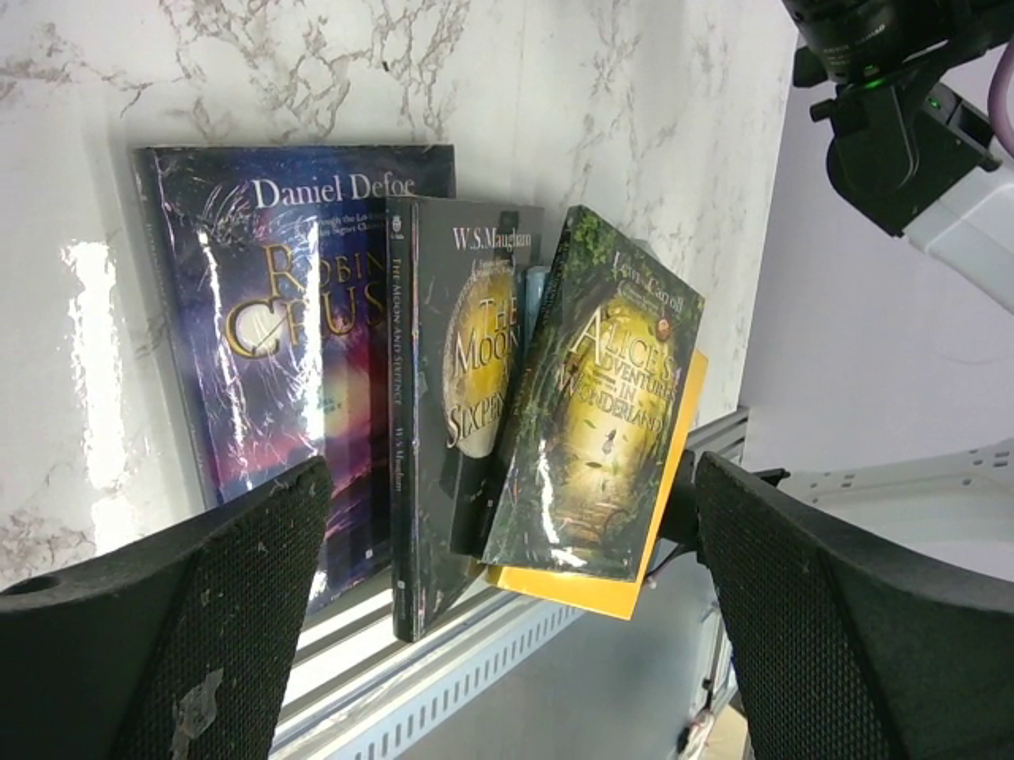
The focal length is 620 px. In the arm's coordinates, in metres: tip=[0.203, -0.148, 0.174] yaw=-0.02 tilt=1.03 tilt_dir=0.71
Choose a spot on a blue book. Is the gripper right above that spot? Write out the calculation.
Blue book: at (270, 238)
Where the gripper would land: (213, 368)
Gap right in the picture ≈ 0.029 m
Gap up in the picture ≈ 0.048 m
Picture right, in the arm's axes = (cos(yaw), sin(yaw)) = (cos(-0.02), sin(-0.02)) = (1.000, -0.020)
Picture up, in the arm's axes = (-sin(yaw), cos(yaw)) = (0.020, 1.000)
Move = gap right · picture right + gap up · picture up = 0.029 · (1.000, -0.020) + 0.048 · (0.020, 1.000) = (0.030, 0.047) m
Target = tip + move = (0.203, -0.148) + (0.030, 0.047) = (0.233, -0.101) m
Length of the move = √(0.030² + 0.047²) = 0.056 m
Lined up (within 0.02 m)? 0.056 ≥ 0.02, so no
